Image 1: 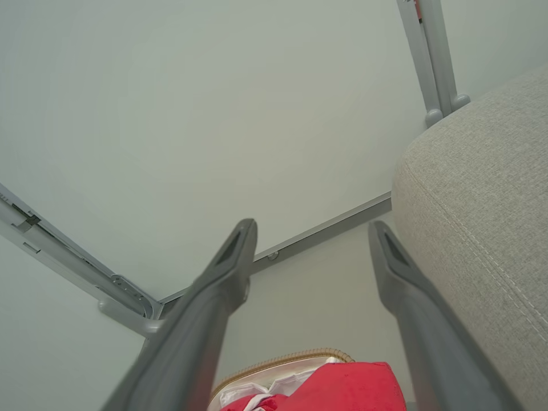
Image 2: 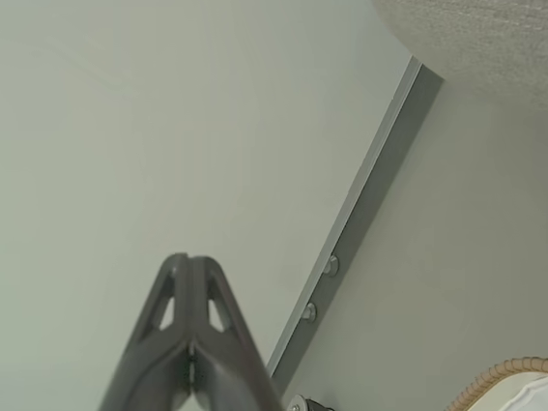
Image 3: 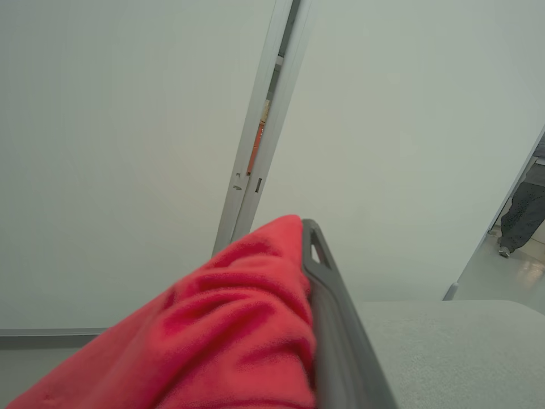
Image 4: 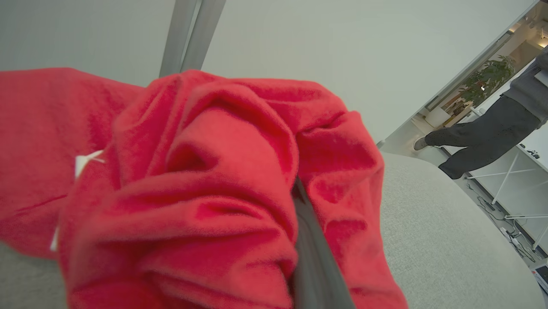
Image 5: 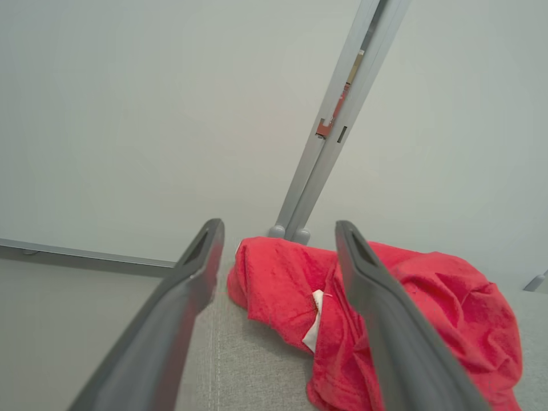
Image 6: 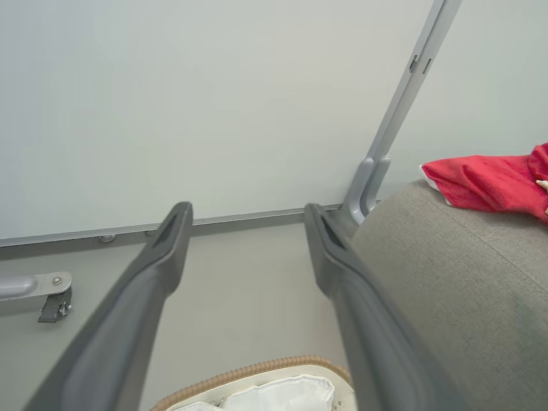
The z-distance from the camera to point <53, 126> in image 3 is 49.4 centimeters.
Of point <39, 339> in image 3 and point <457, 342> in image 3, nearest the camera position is point <457, 342> in image 3.
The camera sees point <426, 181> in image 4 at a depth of 54.0 centimeters.
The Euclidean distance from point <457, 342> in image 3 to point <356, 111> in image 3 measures 53.7 centimeters.
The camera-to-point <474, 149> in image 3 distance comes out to 85.0 centimeters.
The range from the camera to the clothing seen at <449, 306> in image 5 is 19.2 centimeters.
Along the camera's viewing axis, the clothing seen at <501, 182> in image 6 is 41.4 centimeters out.
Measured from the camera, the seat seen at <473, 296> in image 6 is 39.5 centimeters away.
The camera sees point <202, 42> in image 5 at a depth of 45.7 centimeters.
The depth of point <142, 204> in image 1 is 74.8 centimeters.
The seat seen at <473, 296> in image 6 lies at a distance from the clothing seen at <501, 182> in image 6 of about 16.5 centimeters.
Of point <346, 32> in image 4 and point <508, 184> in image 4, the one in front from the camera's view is point <346, 32> in image 4.
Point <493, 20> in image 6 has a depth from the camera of 67.9 centimeters.
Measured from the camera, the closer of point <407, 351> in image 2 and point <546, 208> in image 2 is point <546, 208> in image 2.
